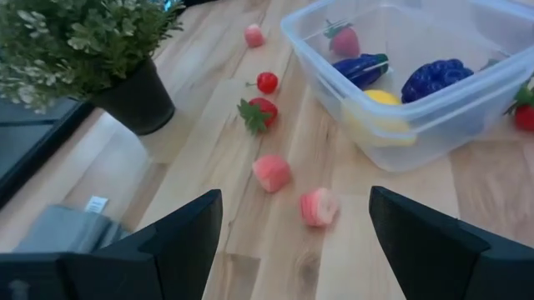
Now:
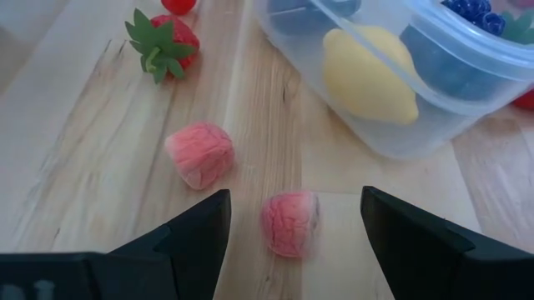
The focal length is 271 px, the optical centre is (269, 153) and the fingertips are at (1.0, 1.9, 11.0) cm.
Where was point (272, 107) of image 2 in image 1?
[318, 145]
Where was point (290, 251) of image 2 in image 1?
[312, 222]
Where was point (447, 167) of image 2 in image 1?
[442, 177]
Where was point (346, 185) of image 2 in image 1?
[362, 189]
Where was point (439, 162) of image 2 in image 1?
[436, 174]
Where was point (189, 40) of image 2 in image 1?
[270, 110]
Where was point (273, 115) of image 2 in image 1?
[318, 149]
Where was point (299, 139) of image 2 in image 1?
[333, 163]
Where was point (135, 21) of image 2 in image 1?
[241, 104]
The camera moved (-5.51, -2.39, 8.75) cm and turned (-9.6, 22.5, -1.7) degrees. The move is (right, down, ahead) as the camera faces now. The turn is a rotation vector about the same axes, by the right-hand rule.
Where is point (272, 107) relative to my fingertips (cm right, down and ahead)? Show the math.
Match in image 1: (318, 145)
Lens distortion: small
With the camera's turn undone = (318, 145) rotated by (9.6, -22.5, 1.7) degrees = (211, 98)
Parallax in x = 211 − 272 = -61 px
Pixels from centre = 211 − 269 = -58 px
Depth = (focal length × move right − pixels from centre × move ahead) ÷ parallax = (271 × (-5.51) − (-58) × 8.75) ÷ (-61) = (-1493.21 − (-507.5)) ÷ (-61) = -985.71 ÷ (-61) = 16.2 cm
Right of the camera = (x − centre x) × depth ÷ focal length = (272 − 269) × 16.2 ÷ 271 = 0.2 cm
Down from the camera = (y − centre y) × depth ÷ focal length = (107 − 153) × 16.2 ÷ 271 = -2.7 cm
Offset = (right, down, depth) − fingertips = (0.2, -2.7, 16.2) − (1.0, 1.9, 11.0) = (-0.8, -4.6, 5.2) cm
Between the fingers? no
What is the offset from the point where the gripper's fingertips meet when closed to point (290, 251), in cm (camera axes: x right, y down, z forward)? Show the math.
Match in image 1: (312, 222)
Lens distortion: small
With the camera's turn undone = (312, 222) rotated by (9.6, -22.5, 1.7) degrees = (203, 175)
Parallax in x = 203 − 290 = -87 px
Pixels from centre = 203 − 269 = -66 px
Depth = (focal length × move right − pixels from centre × move ahead) ÷ parallax = (271 × (-5.51) − (-66) × 8.75) ÷ (-87) = (-1493.21 − (-577.5)) ÷ (-87) = -915.71 ÷ (-87) = 10.5 cm
Right of the camera = (x − centre x) × depth ÷ focal length = (290 − 269) × 10.5 ÷ 271 = 0.8 cm
Down from the camera = (y − centre y) × depth ÷ focal length = (251 − 153) × 10.5 ÷ 271 = 3.8 cm
Offset = (right, down, depth) − fingertips = (0.8, 3.8, 10.5) − (1.0, 1.9, 11.0) = (-0.2, 1.9, -0.5) cm
Between the fingers? maybe
